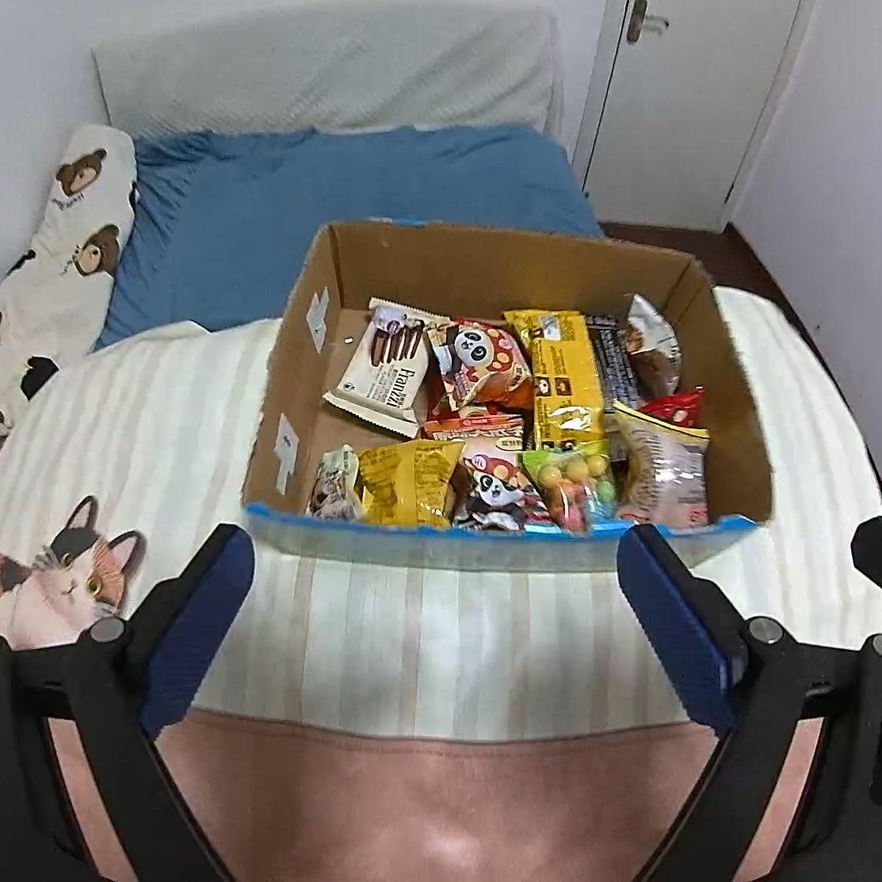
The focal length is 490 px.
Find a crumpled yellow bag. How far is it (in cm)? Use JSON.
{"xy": [408, 486], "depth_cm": 31.7}
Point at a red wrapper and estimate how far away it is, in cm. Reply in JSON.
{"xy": [677, 407], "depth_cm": 34.7}
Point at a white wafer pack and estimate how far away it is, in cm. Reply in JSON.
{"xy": [382, 376], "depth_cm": 38.1}
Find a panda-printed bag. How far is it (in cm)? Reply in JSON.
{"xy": [481, 358], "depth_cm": 36.6}
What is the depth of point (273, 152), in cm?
125.8
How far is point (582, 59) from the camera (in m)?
1.318
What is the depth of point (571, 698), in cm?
28.2
